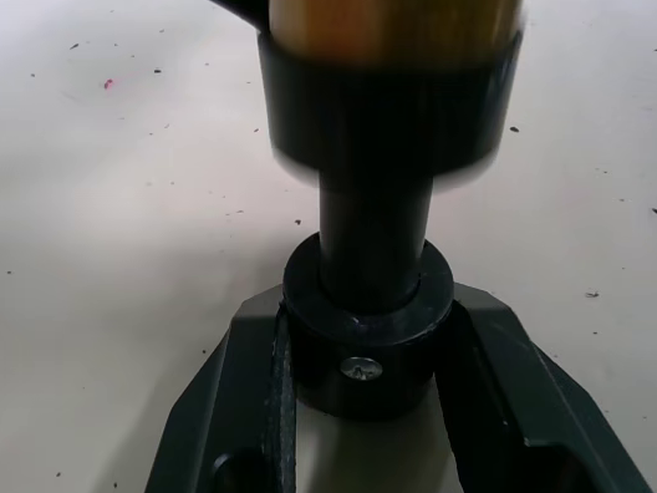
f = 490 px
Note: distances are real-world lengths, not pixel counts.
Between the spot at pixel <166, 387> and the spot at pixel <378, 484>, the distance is two inches.
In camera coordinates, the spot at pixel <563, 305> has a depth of four inches.
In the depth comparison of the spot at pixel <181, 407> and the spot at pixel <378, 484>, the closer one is the spot at pixel <181, 407>.
